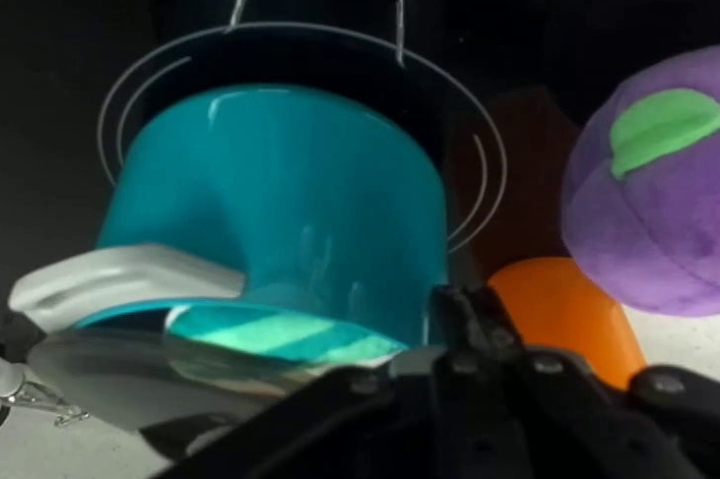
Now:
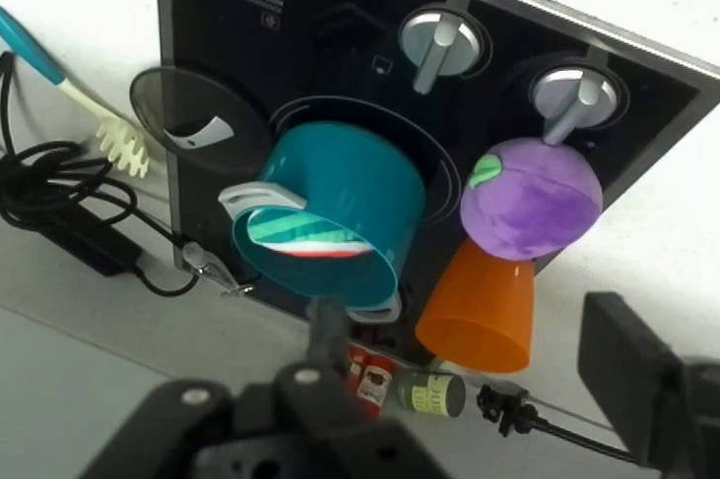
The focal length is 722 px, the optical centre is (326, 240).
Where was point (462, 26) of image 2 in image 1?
out of view
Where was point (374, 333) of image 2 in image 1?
hidden
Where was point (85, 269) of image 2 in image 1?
out of view
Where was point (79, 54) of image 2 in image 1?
out of view
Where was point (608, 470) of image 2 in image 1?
out of view
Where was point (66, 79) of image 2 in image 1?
out of view
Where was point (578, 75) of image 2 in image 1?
out of view
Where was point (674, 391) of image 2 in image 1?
on the gripper
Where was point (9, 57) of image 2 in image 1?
out of view
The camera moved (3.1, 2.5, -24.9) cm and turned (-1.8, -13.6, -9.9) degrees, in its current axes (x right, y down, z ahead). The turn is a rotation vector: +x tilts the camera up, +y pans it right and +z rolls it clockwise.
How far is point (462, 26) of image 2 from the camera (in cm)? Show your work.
Match in image 1: out of view, so can't triangulate
Depth ~ 35.7 cm
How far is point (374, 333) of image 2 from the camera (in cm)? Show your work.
Match in image 1: hidden, so can't triangulate
Depth ~ 75.6 cm
